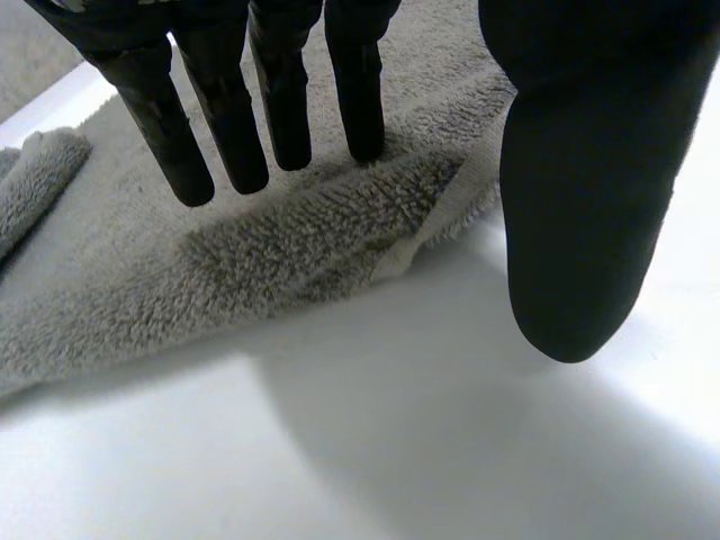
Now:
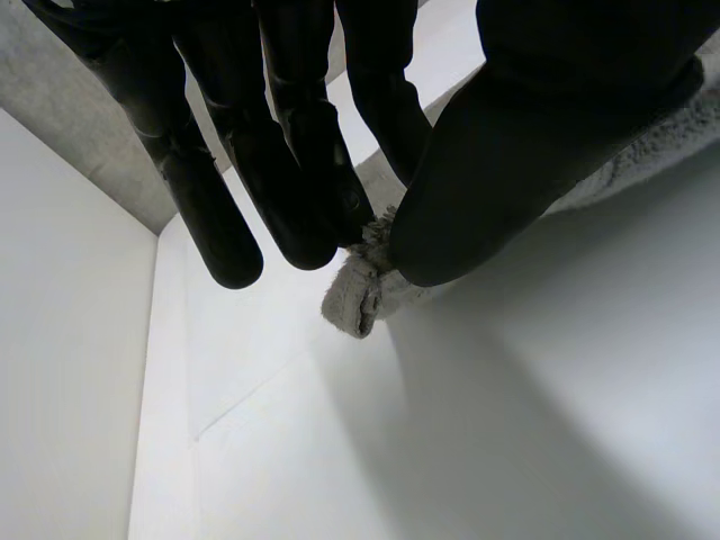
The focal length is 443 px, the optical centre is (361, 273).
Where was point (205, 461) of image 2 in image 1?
out of view
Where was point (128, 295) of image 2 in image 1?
out of view
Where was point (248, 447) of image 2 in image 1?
out of view
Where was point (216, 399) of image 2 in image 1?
out of view
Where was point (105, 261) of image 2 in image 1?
out of view
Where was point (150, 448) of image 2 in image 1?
out of view
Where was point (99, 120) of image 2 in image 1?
out of view
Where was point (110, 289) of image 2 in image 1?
out of view
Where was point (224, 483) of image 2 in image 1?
out of view
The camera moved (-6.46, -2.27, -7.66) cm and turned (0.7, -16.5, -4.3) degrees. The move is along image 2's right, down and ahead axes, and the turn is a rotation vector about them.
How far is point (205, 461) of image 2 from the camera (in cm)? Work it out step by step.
Match in image 1: out of view, so can't triangulate
Estimated depth ≈ 33.7 cm
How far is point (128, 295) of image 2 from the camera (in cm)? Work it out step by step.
Match in image 1: out of view, so can't triangulate
Estimated depth ≈ 57.8 cm
